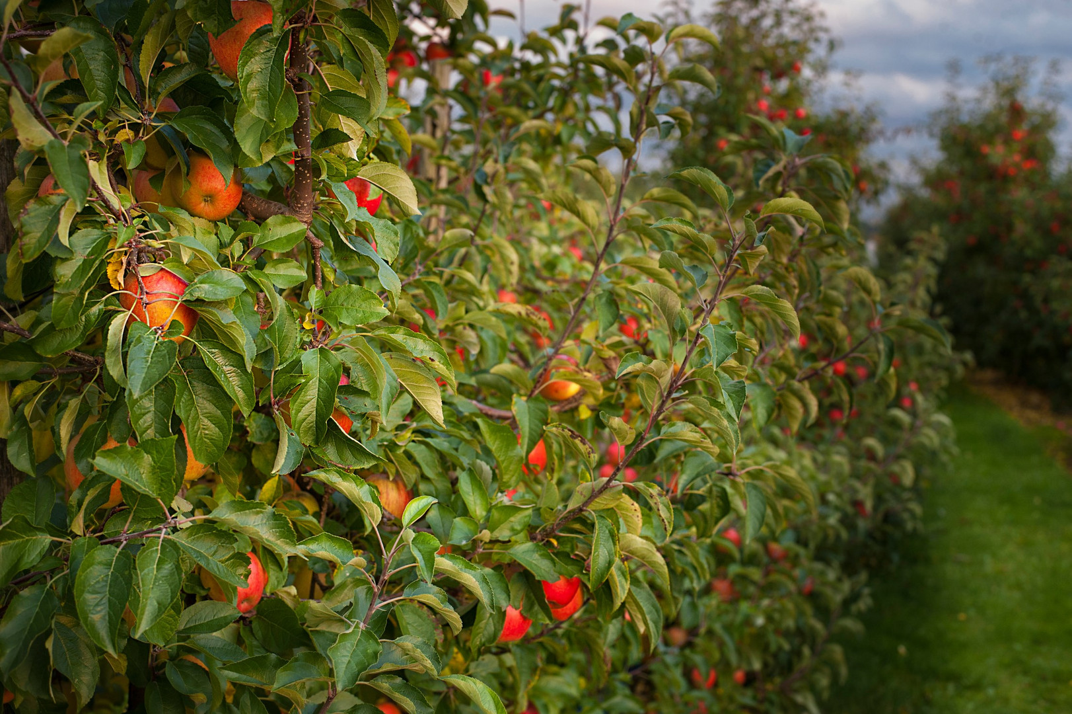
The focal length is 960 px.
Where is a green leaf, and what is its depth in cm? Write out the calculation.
Pixel: (104, 595)
Endpoints: (102, 648), (106, 545)
Size in pixels = √((106 - 102)² + (648 - 545)²) = 103 px
Real size ≈ 10.0 cm
Depth = focal length · real size / size in pixels = 960 · 10.0 / 103 = 93.2 cm
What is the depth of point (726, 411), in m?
1.20
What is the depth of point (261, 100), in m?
1.01
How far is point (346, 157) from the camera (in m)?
1.22
